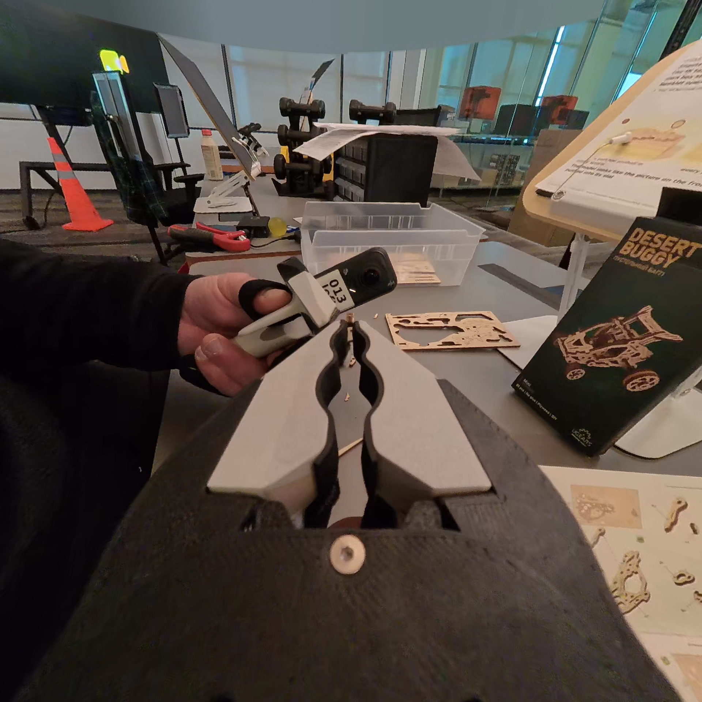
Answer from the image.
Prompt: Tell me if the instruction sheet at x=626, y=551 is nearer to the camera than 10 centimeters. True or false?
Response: false

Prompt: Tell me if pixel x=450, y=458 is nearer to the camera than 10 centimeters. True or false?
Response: true

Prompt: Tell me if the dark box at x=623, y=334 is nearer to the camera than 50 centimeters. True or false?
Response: true

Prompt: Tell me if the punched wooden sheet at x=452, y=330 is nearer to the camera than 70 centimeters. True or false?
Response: true

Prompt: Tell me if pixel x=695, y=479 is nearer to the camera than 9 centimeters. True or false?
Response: false

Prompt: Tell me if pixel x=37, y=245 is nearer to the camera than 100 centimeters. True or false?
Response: false

